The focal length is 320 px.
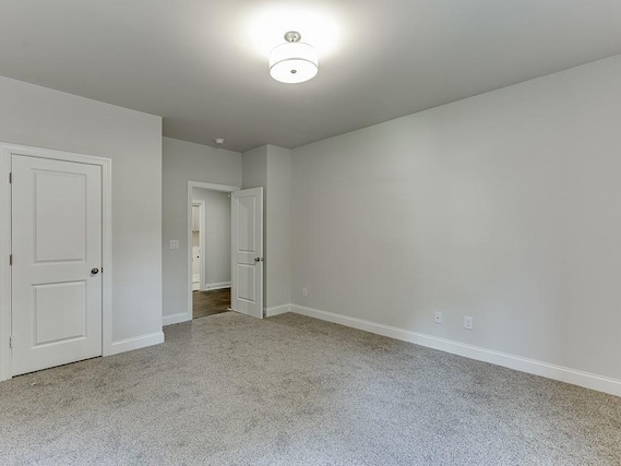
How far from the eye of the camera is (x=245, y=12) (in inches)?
79.0

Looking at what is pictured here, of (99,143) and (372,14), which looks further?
(99,143)

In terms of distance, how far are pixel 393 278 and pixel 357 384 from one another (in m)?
1.58

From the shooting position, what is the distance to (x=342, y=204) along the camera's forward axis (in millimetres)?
4573

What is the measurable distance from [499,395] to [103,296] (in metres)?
3.78

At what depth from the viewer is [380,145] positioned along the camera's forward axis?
413cm

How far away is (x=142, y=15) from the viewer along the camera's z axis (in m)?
2.00

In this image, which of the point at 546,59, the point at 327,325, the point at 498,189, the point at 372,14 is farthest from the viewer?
the point at 327,325

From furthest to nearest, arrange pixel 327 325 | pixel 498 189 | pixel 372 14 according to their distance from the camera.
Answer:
pixel 327 325 > pixel 498 189 > pixel 372 14

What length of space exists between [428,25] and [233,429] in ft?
9.80

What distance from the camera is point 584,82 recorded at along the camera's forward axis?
9.13 feet

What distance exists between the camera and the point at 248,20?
208 cm

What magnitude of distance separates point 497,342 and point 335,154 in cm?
301

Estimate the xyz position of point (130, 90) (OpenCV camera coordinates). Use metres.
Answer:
(-1.74, -1.38, 2.99)

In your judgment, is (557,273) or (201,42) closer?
(201,42)

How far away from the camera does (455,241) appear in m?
3.49

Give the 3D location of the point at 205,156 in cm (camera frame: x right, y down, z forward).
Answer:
(-166, -120, 495)

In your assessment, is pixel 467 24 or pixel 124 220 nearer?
pixel 467 24

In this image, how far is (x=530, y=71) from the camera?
9.40ft

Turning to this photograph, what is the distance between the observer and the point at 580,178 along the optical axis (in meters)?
2.80

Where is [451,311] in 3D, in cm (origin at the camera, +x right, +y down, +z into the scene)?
(151, 85, 352)

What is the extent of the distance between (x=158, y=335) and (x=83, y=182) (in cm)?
188

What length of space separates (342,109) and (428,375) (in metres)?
2.86
